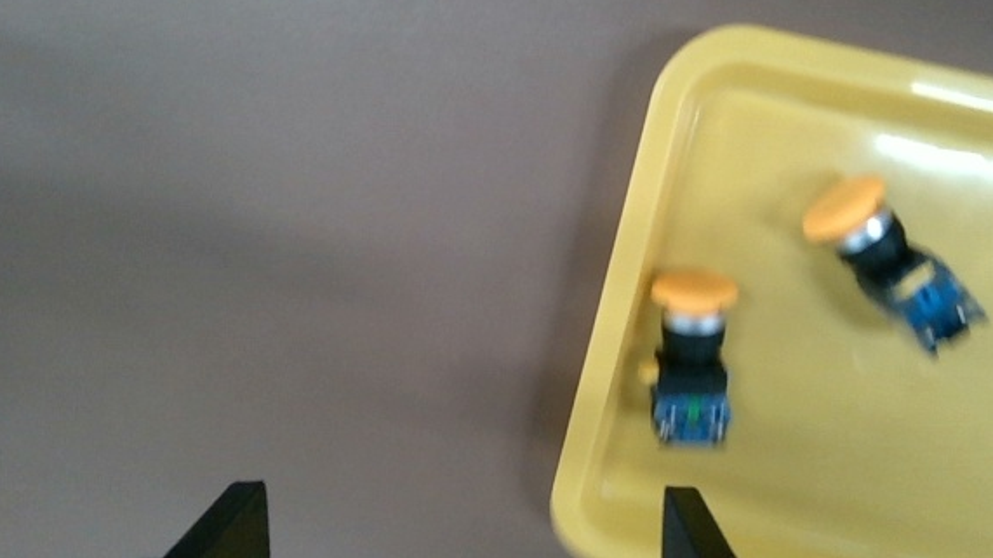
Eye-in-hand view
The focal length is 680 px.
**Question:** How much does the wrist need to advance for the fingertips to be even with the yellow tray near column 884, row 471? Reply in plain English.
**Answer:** The yellow tray is 16.8 centimetres ahead.

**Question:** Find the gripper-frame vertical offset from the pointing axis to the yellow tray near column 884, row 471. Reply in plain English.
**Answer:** Shift 7.1 centimetres down.

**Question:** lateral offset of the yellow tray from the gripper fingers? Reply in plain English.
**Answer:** Roughly 20.1 centimetres right for the yellow tray.

